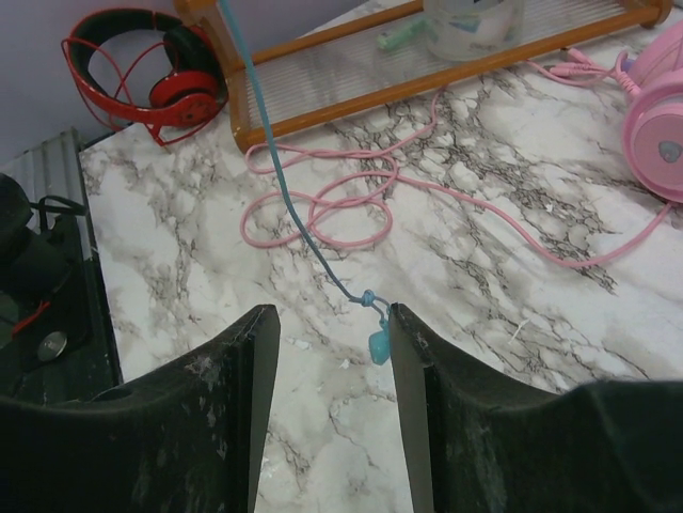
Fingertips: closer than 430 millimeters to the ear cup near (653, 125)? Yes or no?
yes
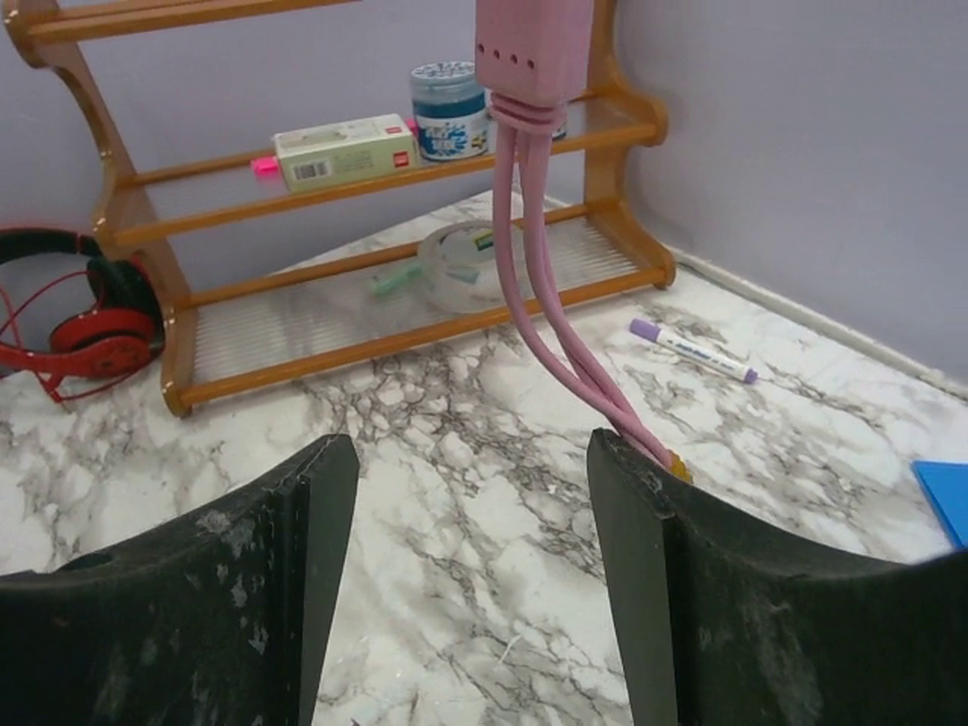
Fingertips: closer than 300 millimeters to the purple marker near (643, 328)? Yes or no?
no
